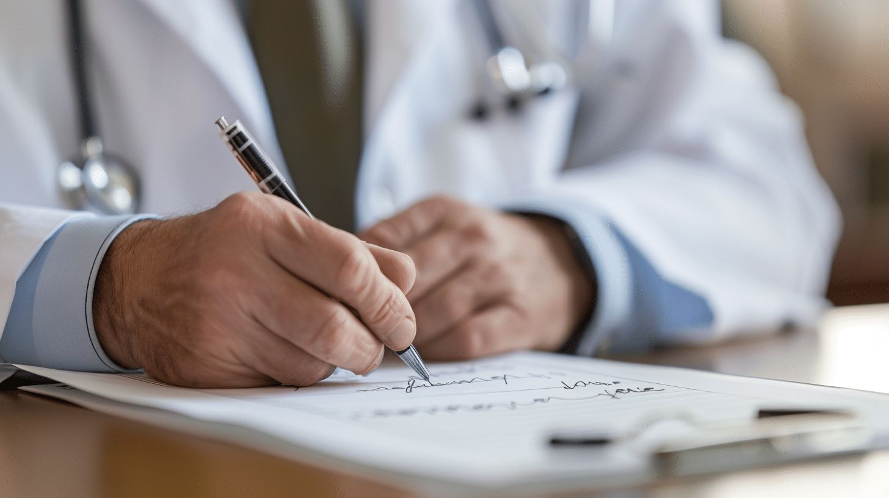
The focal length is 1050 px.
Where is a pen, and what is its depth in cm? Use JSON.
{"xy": [284, 191], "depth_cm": 38.7}
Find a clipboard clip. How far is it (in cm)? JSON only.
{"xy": [742, 441], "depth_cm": 29.3}
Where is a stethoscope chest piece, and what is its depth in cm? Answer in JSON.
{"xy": [99, 181], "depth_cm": 53.2}
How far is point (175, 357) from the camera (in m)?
0.368
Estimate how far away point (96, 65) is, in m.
0.580
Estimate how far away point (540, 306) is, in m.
0.526
